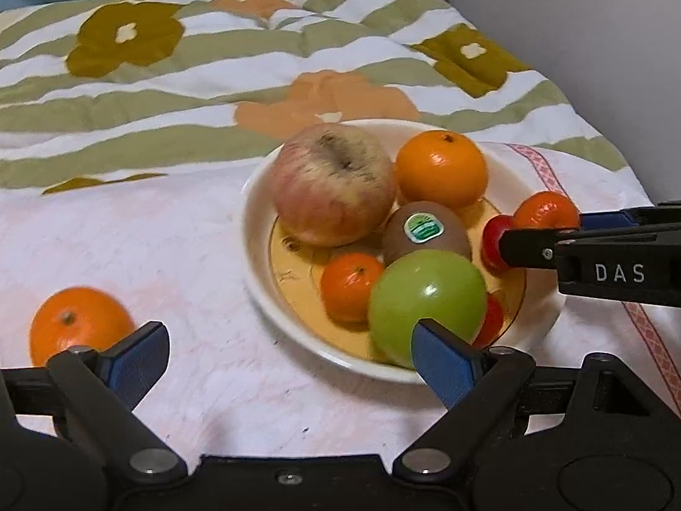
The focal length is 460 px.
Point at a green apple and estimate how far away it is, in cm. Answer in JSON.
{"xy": [433, 283], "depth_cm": 19.0}
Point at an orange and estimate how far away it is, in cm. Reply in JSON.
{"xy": [72, 317], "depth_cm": 20.1}
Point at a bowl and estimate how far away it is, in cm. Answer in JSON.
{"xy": [282, 269], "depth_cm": 26.9}
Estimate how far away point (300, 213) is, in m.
0.244
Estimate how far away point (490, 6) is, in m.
1.126
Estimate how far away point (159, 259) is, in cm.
28.1
